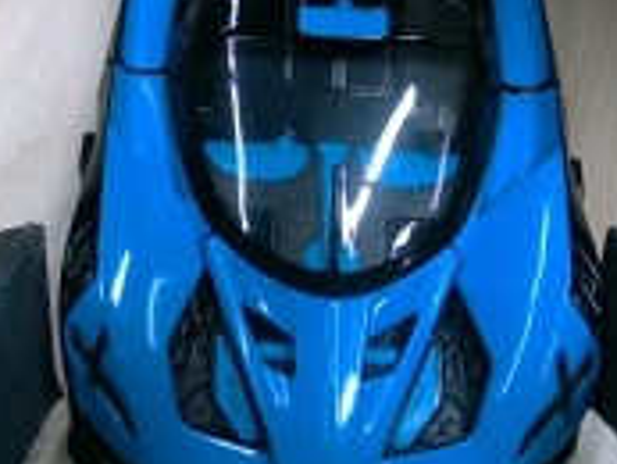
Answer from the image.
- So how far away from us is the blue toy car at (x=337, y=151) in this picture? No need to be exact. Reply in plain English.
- Looks like 0.09 metres.
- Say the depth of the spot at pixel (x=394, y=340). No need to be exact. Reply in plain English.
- Around 0.09 metres.
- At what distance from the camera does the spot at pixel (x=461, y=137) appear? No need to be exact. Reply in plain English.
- It's roughly 0.09 metres from the lens.
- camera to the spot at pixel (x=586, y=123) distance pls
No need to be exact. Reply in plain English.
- The depth is 0.14 metres.
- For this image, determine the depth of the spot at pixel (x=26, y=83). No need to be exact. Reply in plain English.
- Approximately 0.13 metres.
